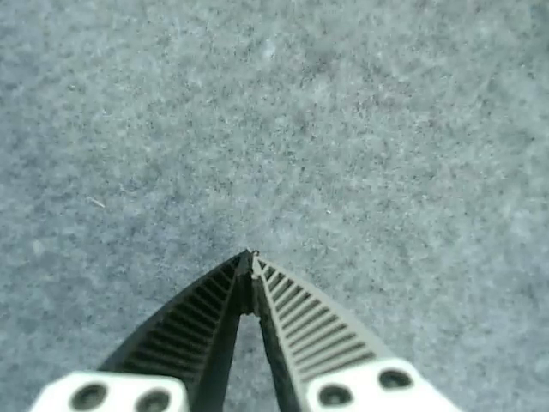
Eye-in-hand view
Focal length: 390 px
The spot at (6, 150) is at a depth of 0.136m.
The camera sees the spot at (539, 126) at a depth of 0.141m.
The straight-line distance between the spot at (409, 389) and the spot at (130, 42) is 0.139m.
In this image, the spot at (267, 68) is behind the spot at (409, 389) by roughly 0.068m.
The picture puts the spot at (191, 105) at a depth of 0.139m.
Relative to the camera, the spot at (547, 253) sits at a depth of 0.137m.
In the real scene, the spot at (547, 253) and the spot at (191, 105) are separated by 0.137m, point to point.
